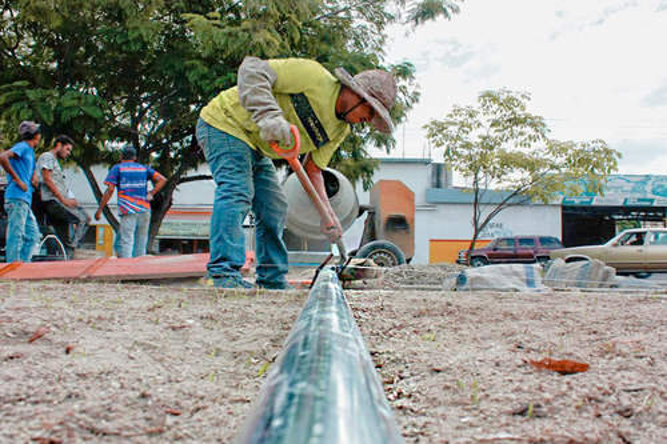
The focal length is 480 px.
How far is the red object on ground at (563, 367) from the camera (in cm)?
128.4
